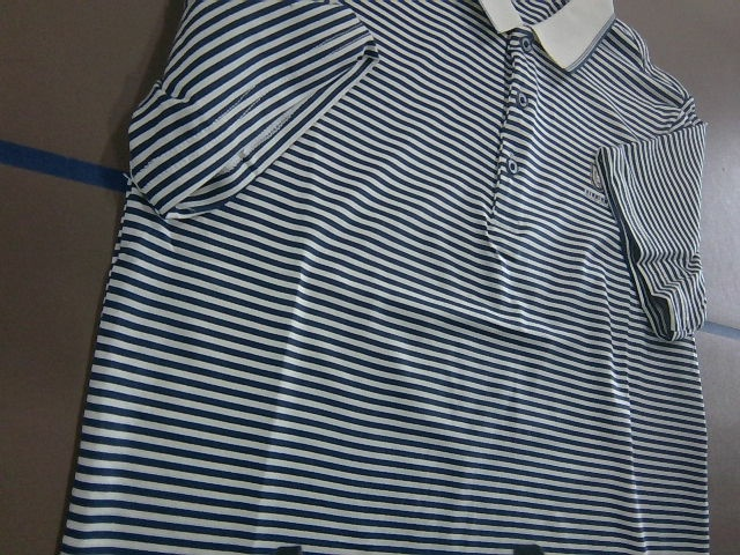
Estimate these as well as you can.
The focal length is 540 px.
Question: Let me know the depth of the point at (89, 303). Measure in cm. No need to be exact.
Answer: 23 cm

Question: What is the distance between the buttons seen at (522, 102) and the point at (89, 303), measured point to point (cm)? No need to be exact.
Answer: 31 cm

Question: For this image, determine the depth of the buttons seen at (522, 102). Measure in cm. No need to be exact.
Answer: 38 cm

Question: I wonder if the point at (678, 359) is further away from the camera than the point at (503, 124). (Y/N)
Answer: Y

Question: Give me the depth of the point at (547, 356). Measure in cm. No need to be exact.
Answer: 37 cm

Question: Where along the depth axis is the point at (280, 197), counting from the camera (cm)? No need to be exact.
Answer: 28 cm

